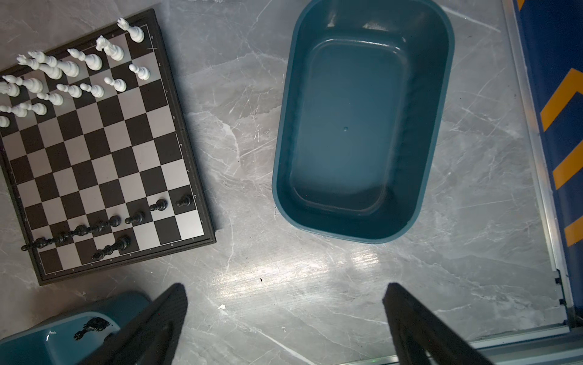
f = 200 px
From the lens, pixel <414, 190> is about 0.227 meters away.
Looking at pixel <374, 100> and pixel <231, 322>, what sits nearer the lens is pixel <374, 100>.
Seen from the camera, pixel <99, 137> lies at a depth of 0.304 meters.
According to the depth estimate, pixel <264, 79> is 0.292 meters from the camera.
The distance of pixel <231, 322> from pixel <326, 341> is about 0.151 meters.
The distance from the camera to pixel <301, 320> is 0.314 meters.
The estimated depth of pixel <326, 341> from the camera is 0.313 meters.
